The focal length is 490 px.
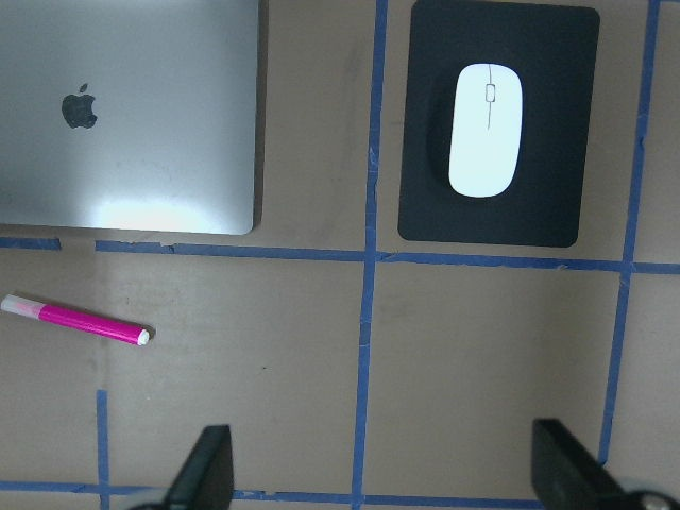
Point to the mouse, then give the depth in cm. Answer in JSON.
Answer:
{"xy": [486, 130], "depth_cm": 41.6}

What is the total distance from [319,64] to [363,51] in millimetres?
40

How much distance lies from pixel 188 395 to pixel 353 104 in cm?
31.0

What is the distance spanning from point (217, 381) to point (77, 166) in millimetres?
231

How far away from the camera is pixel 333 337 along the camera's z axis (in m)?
0.46

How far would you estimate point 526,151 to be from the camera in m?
0.44

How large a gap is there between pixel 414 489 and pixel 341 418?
103 millimetres

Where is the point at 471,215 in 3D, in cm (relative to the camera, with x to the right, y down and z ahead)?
(11.7, -3.6, 45.0)

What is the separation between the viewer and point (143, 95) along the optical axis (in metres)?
0.42

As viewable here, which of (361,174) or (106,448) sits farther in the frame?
(106,448)

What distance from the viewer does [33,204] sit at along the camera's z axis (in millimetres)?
434

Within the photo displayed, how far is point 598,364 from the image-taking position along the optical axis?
18.48 inches

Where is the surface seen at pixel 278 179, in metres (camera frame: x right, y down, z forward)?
(-0.057, -0.068, 0.442)

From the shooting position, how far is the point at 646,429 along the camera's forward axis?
47.9 cm

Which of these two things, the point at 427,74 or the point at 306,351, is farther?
the point at 306,351

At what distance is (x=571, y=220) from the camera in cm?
45.1

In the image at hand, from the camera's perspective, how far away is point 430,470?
481mm
